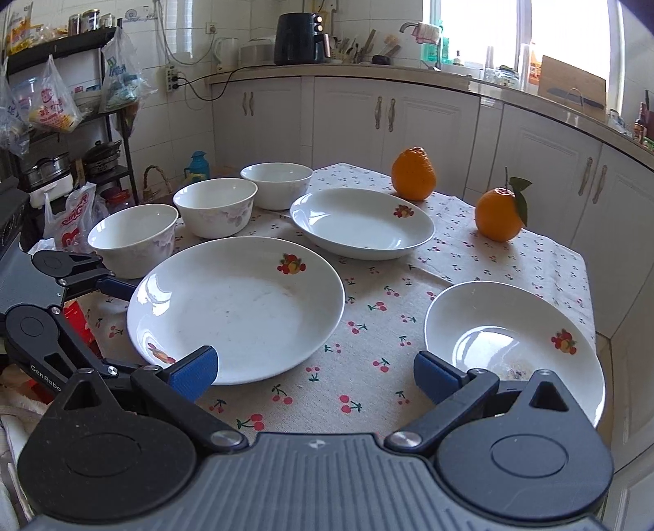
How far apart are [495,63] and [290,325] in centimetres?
155.1

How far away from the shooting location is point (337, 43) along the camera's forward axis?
141.3cm

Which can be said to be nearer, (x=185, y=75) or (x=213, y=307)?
(x=213, y=307)

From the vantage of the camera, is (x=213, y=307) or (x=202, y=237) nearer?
(x=213, y=307)

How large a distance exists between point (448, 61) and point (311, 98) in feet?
2.552

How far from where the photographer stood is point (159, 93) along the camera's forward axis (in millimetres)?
1364

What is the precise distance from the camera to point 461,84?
79.8cm

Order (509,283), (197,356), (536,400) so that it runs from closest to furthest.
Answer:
(536,400) → (197,356) → (509,283)

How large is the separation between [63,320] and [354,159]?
51.19 inches

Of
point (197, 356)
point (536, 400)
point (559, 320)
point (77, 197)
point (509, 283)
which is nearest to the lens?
point (536, 400)

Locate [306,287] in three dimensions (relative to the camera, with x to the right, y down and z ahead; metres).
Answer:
(-0.010, 0.006, 0.281)

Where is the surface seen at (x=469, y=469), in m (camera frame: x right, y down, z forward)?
(0.028, 0.035, 0.043)

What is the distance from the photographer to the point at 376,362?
231mm

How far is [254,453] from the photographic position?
0.050 meters

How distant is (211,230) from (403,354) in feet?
0.846

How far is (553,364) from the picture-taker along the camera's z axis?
21.4 centimetres

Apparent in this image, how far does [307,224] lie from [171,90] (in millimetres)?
1697

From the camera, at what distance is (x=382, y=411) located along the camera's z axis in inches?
7.69

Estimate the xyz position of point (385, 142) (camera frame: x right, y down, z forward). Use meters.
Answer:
(0.280, -0.567, 1.142)

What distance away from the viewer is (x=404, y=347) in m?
0.244

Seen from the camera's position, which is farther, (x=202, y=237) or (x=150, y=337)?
(x=202, y=237)

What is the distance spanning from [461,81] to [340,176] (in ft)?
2.227

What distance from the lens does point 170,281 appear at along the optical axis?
0.270 m
